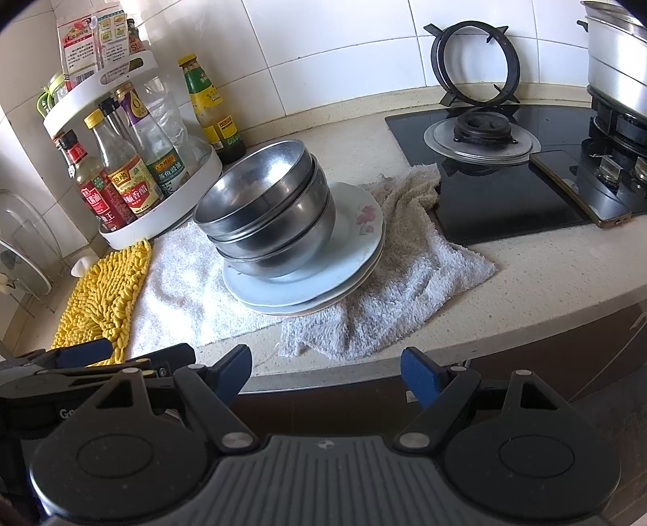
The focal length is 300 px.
Which is farther away in this picture, the spot at pixel (522, 229) or the black hob near (526, 170)?
A: the black hob near (526, 170) B: the spot at pixel (522, 229)
=> A: the black hob near (526, 170)
Which is farther away in this picture, the spot at pixel (454, 207) or the spot at pixel (294, 452)?
A: the spot at pixel (454, 207) B: the spot at pixel (294, 452)
=> A: the spot at pixel (454, 207)
Which is farther away in this picture, the spot at pixel (170, 74) or the spot at pixel (250, 231)?
A: the spot at pixel (170, 74) B: the spot at pixel (250, 231)
=> A: the spot at pixel (170, 74)
Which is farther away in this picture, the spot at pixel (180, 250) or the spot at pixel (475, 250)?
A: the spot at pixel (475, 250) B: the spot at pixel (180, 250)
=> B: the spot at pixel (180, 250)
Next, the distance between the spot at pixel (475, 250) and the black hob near (526, 170).
A: 0.19 metres B: 0.12 metres C: 0.05 metres D: 0.08 metres
=> A: 0.19 metres
